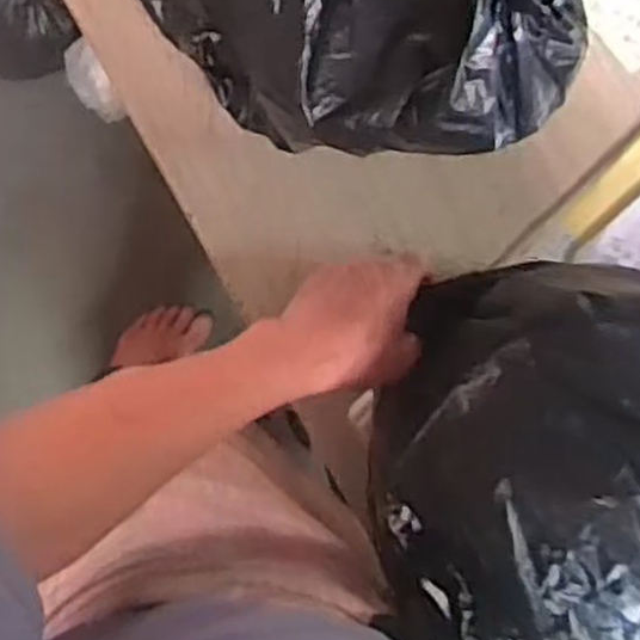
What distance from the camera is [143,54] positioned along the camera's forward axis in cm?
65.5

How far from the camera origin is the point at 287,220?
680 mm

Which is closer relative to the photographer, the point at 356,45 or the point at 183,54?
the point at 356,45

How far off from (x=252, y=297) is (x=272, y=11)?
243 millimetres

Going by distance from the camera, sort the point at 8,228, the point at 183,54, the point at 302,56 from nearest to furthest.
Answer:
the point at 302,56 < the point at 183,54 < the point at 8,228

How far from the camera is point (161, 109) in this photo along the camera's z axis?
66.0 centimetres

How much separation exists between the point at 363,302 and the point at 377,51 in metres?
0.16

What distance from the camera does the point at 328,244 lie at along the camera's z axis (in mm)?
688

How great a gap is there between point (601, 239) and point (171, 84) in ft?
1.09

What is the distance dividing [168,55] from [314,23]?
20.2 centimetres

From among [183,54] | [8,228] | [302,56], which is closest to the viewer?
[302,56]

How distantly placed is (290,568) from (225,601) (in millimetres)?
56

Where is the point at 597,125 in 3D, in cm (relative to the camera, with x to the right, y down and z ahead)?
(20.5, -14.4, 69.1)

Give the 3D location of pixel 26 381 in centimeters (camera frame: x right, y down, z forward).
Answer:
(-41.8, 8.6, 135.0)

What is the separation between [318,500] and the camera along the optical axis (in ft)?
3.09

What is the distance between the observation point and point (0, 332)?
1337 mm

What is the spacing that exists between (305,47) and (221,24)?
0.06 metres

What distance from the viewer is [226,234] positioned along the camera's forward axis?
67.5cm

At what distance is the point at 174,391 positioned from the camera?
0.56 metres

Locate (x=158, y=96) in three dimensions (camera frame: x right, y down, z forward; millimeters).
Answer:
(-116, -160, 659)

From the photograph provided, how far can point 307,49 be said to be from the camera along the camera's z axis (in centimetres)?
49.7

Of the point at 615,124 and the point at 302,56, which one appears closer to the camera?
the point at 302,56

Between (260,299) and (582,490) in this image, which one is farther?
(260,299)
